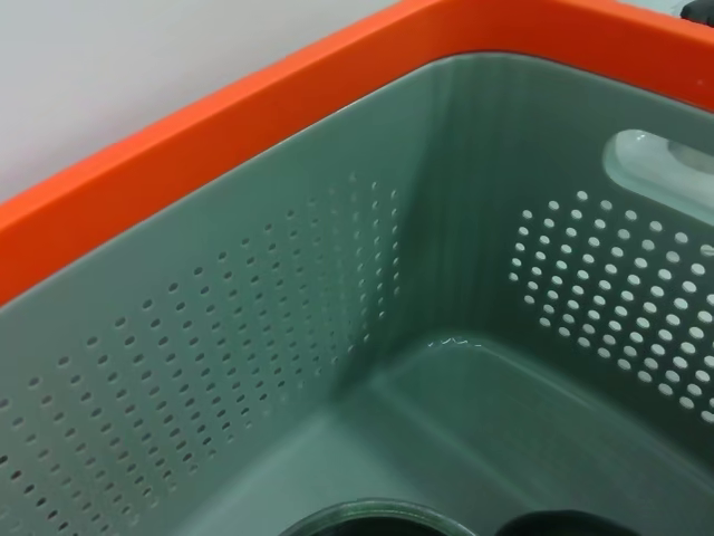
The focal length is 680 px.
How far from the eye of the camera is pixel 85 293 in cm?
19.8

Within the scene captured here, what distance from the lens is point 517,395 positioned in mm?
339

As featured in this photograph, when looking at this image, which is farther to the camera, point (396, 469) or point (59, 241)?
point (396, 469)

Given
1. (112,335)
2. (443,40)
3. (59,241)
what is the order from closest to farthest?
(59,241) < (112,335) < (443,40)

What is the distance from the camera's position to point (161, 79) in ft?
0.67

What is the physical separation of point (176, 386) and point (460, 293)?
0.487ft

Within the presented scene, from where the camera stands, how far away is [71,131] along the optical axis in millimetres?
195

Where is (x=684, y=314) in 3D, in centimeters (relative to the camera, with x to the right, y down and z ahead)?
(13.2, 1.6, 27.0)

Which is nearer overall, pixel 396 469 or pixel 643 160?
pixel 643 160

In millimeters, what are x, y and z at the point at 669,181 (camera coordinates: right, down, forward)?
(120, -35, 258)

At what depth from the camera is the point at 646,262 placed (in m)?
0.27

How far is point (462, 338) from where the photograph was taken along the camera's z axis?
35.9cm

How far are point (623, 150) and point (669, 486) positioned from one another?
154 mm

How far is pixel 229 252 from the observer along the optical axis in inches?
9.08

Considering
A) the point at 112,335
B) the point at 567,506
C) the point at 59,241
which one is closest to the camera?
the point at 59,241

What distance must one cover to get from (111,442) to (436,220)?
0.16 m

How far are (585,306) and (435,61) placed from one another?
0.423 ft

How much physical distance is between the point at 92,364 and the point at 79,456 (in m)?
0.04

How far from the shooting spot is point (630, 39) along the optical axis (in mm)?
222

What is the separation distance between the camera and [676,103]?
22.5cm

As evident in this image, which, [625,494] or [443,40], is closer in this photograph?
[443,40]

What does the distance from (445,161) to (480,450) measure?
138mm

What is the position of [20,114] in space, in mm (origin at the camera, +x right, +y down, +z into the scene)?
(-87, -42, 181)
